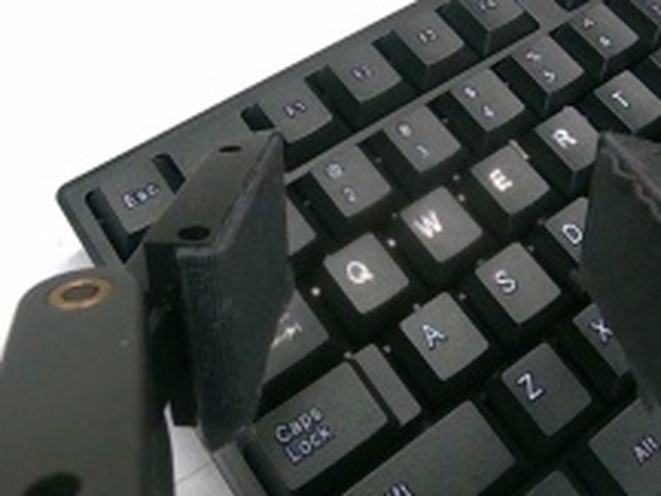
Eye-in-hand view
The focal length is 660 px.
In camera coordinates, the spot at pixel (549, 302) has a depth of one hundred twenty-nine millimetres.
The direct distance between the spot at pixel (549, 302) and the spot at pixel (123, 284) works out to eighty-five millimetres.
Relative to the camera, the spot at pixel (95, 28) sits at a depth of one hundred eighty-three millimetres.
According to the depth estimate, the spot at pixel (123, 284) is seventy-nine millimetres from the camera.
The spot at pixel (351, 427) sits one hundred twenty millimetres from the camera.
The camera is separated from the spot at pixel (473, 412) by one hundred twenty millimetres.
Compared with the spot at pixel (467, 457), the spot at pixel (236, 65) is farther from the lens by sixty millimetres.
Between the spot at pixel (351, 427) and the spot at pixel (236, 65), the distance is one hundred three millimetres.
